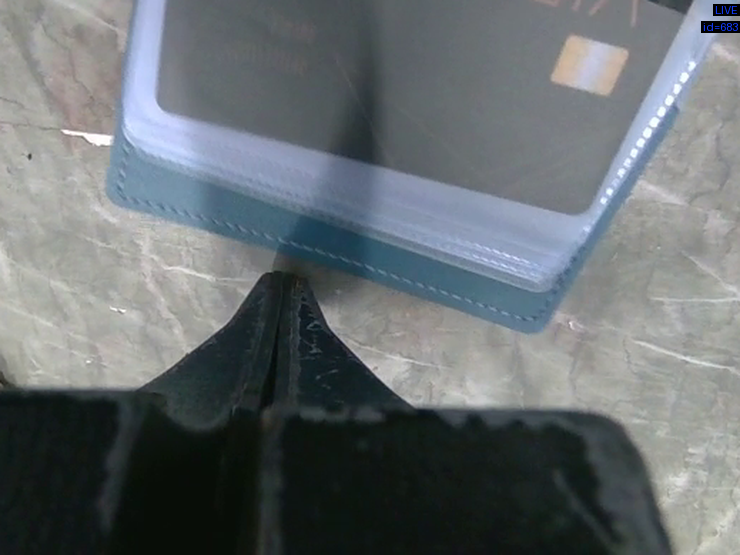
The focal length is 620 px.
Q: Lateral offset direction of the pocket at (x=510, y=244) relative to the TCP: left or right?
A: The pocket at (x=510, y=244)? right.
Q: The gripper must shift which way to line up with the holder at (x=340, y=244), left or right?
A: Easy: right.
